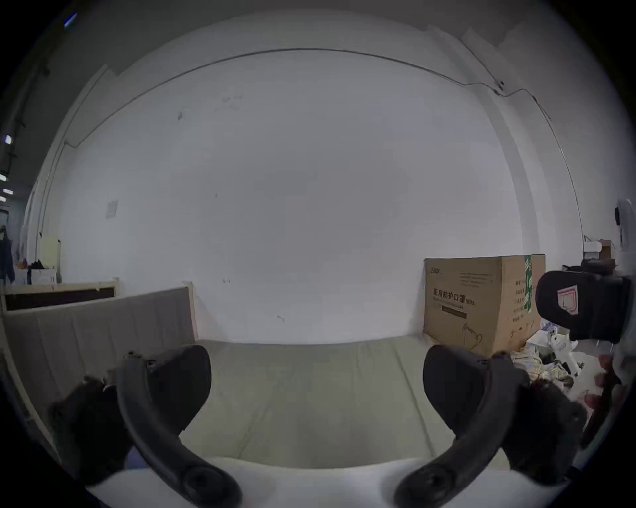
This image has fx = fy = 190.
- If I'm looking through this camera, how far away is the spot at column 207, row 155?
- around 1078mm
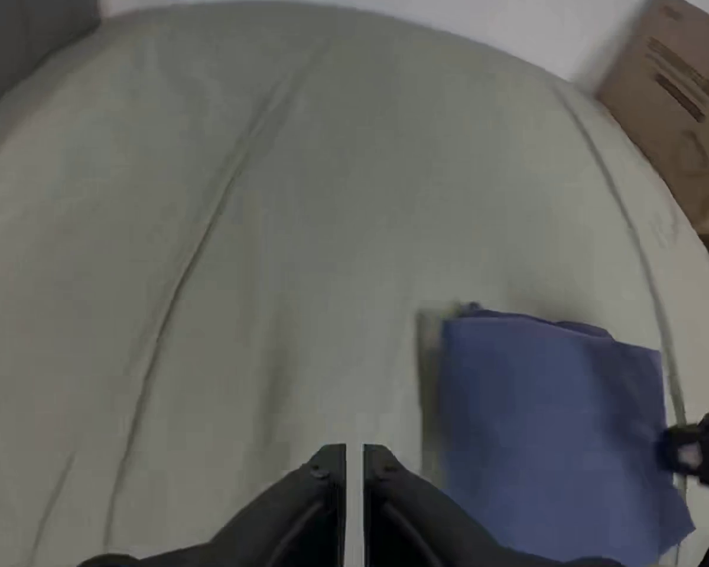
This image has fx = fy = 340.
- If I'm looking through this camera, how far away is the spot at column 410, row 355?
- around 204mm
